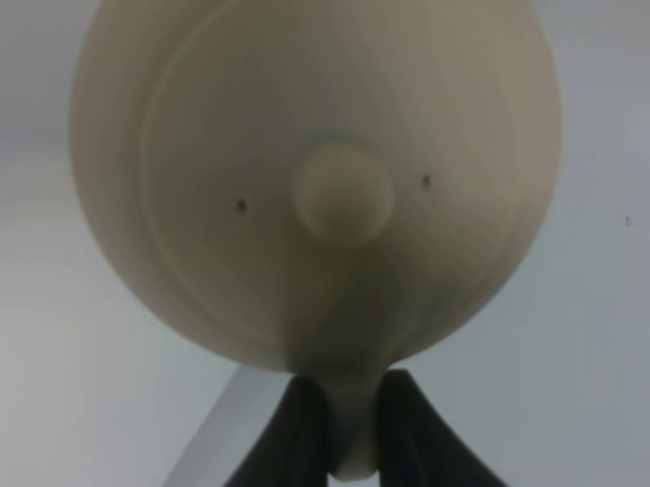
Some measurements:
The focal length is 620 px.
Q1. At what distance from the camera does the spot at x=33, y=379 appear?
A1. 26.3cm

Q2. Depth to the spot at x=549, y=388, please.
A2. 31.1cm

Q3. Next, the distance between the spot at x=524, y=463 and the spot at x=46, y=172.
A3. 28.2cm

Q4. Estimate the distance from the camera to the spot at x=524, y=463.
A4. 34.3cm

